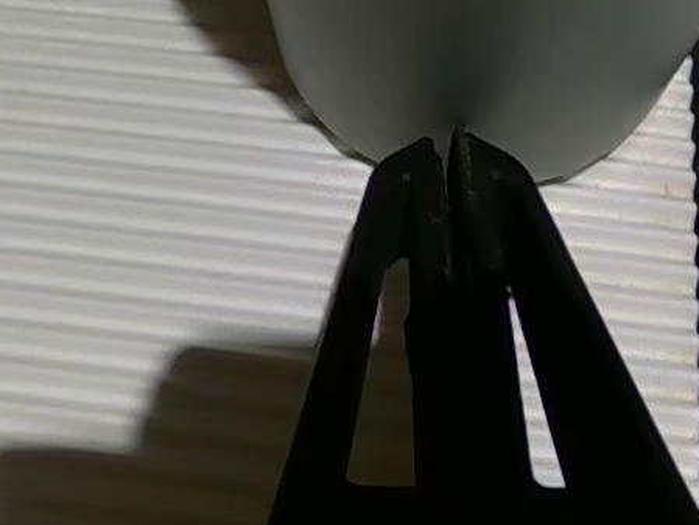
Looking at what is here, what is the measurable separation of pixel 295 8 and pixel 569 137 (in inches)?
1.57

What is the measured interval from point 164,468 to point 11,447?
0.76 inches

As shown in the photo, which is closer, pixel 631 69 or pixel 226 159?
pixel 631 69

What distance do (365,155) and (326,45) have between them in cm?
2.3

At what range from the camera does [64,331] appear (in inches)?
5.25

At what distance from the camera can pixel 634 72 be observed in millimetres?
122

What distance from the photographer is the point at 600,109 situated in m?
0.128

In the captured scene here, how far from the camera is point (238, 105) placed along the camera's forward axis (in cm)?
14.8

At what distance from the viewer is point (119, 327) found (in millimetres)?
134

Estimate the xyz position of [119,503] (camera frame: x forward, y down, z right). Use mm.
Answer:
(125, 29, -28)

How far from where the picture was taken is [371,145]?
0.454 ft

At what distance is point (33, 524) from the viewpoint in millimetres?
124

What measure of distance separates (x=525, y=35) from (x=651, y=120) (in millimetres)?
48

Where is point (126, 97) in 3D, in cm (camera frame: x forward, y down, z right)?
(14.8, -2.4, -3.3)

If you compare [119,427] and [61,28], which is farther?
[61,28]

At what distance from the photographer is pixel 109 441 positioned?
0.128 meters

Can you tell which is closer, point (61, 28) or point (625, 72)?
point (625, 72)

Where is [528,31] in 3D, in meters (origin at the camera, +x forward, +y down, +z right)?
(0.110, -0.025, 0.020)

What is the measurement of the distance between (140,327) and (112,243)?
13 millimetres

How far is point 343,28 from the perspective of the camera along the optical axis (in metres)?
0.119

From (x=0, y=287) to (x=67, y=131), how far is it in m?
0.025
